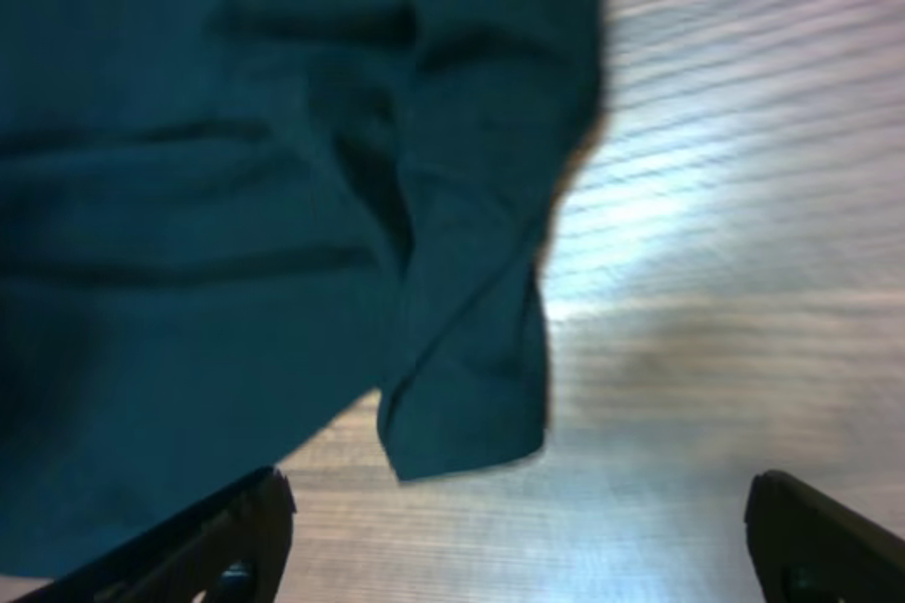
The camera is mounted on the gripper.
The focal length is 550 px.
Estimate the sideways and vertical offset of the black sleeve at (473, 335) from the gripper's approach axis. Left 0.021 meters, then down 0.048 meters.
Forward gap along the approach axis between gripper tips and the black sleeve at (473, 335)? 0.149 meters.
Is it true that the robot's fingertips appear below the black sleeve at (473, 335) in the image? Yes.
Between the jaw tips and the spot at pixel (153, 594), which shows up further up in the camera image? The jaw tips.
